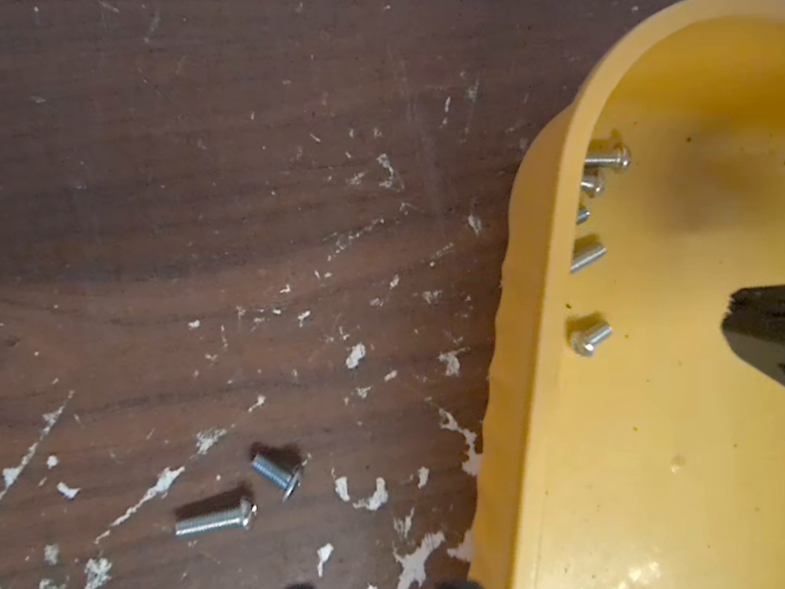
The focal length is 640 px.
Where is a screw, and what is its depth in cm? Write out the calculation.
Pixel: (233, 515)
Opposite edges: (176, 536), (253, 508)
Apparent size = sqrt((253 - 176)**2 + (536 - 508)**2) = 82 px
True size ~ 2.4 cm
Depth = focal length * true size / apparent size = 640 * 2.4 / 82 = 18.7 cm
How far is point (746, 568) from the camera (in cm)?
22.5
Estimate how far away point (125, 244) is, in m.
0.194
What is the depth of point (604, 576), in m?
0.217
